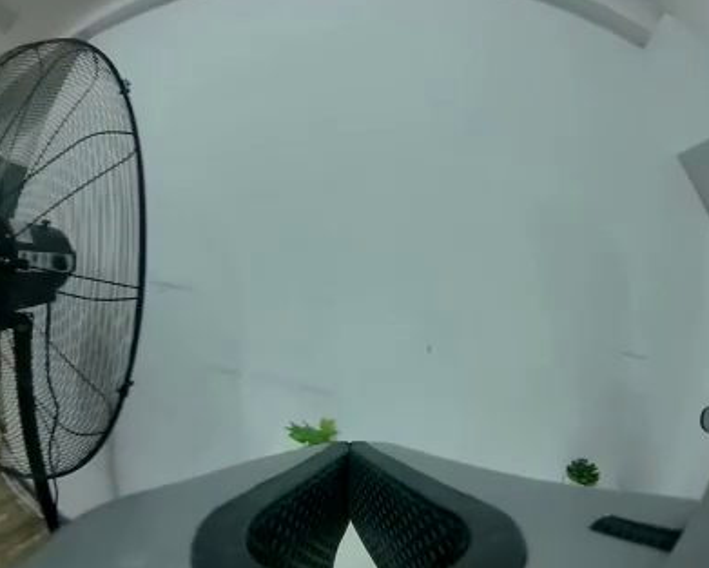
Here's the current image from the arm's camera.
farther item, the spot at pixel (x=592, y=374) vs the spot at pixel (x=167, y=381) - the spot at pixel (x=167, y=381)
distance from camera to the spot at pixel (x=526, y=254) - 18.6 inches
the spot at pixel (x=439, y=381) camera depth - 18.0 inches
the spot at pixel (x=209, y=198) depth estimate - 21.1 inches
3D dist the spot at pixel (x=592, y=374) to the spot at pixel (x=167, y=381) - 34.8 inches
the spot at pixel (x=330, y=198) camera depth - 20.2 inches
the spot at pixel (x=164, y=465) z distance from camera - 18.8 inches
